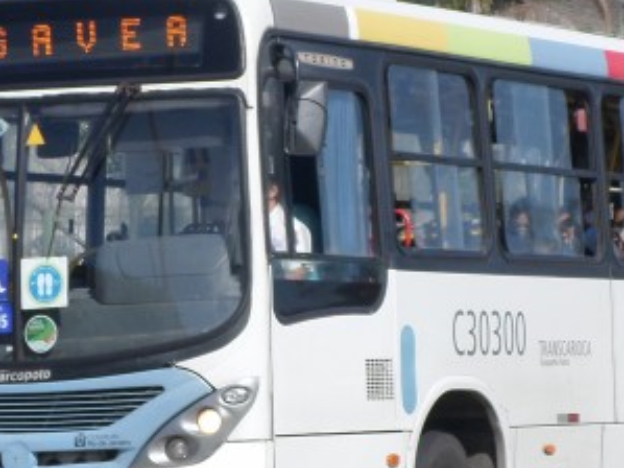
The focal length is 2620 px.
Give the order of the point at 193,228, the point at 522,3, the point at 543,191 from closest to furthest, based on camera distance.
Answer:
the point at 193,228 < the point at 543,191 < the point at 522,3

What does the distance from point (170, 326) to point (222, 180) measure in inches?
28.7

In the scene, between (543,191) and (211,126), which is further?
(543,191)

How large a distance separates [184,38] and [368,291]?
1572mm

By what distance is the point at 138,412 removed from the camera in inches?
480

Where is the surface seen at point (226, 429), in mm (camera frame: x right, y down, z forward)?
(-395, 902, 12113)

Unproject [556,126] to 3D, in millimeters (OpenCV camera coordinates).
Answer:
(1395, -614, 14916)

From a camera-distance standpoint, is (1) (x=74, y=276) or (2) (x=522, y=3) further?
(2) (x=522, y=3)

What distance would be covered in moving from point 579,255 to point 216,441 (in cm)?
352

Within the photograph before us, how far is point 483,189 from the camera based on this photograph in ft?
46.1

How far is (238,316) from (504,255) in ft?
8.01

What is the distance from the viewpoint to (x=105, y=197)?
12.5 metres

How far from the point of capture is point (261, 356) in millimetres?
12178

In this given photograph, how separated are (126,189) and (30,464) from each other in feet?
4.51

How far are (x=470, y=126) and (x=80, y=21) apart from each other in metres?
2.44

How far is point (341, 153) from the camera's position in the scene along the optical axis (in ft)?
42.6

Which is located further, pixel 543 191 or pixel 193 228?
pixel 543 191

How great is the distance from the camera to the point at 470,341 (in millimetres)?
13769

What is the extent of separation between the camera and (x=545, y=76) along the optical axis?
14855mm

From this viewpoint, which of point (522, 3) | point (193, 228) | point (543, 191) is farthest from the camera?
point (522, 3)

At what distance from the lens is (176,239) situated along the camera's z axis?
486 inches

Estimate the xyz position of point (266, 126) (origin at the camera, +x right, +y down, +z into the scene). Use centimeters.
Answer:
(-22, -51, 1236)

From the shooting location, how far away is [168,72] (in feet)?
41.0
